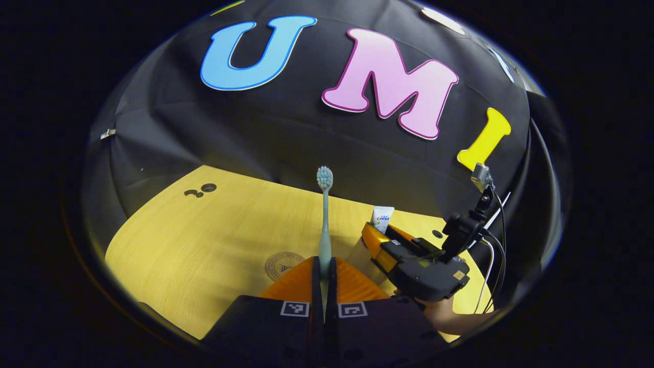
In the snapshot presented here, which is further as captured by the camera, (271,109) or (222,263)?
(271,109)

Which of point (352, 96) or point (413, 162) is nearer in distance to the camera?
point (352, 96)

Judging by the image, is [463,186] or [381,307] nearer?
[381,307]

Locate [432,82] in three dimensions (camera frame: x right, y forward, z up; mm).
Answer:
(298, 291, 340)

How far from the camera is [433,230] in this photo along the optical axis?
53.1 cm

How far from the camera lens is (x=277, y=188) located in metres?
0.534

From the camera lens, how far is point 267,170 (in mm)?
515

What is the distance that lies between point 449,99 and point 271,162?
0.607m

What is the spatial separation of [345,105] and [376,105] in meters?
0.082

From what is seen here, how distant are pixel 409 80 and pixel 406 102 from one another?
0.257 ft

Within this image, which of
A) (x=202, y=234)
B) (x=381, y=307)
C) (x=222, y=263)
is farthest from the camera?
(x=202, y=234)

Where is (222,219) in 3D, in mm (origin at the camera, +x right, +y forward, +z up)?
(-256, 336, -86)

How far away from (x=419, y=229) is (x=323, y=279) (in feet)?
1.762

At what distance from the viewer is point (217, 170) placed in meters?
0.515

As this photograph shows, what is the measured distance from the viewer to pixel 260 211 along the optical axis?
41.3 cm

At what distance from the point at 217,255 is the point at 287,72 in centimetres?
50.0

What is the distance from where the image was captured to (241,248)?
0.286 metres

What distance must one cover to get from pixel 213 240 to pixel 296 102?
0.420 meters

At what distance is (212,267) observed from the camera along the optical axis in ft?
0.715

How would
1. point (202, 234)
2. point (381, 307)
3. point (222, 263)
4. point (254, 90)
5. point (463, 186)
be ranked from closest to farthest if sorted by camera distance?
point (381, 307)
point (222, 263)
point (202, 234)
point (254, 90)
point (463, 186)

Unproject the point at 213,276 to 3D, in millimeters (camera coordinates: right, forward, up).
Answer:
(-204, 200, -181)

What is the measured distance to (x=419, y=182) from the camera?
0.510 m

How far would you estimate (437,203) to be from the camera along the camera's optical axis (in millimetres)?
567
